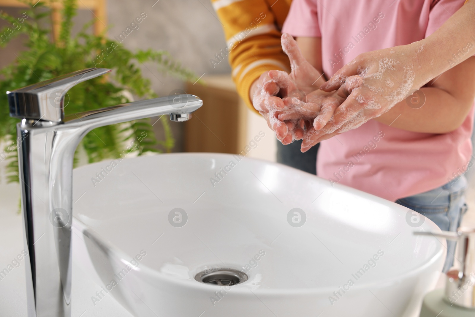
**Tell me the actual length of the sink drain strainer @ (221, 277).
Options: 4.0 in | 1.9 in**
1.9 in

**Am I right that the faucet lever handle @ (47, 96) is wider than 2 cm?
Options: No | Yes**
Yes

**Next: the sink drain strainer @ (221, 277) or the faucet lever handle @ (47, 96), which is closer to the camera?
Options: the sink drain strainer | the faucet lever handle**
the faucet lever handle

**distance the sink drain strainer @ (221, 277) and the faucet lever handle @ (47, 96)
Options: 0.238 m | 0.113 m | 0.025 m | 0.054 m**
0.238 m

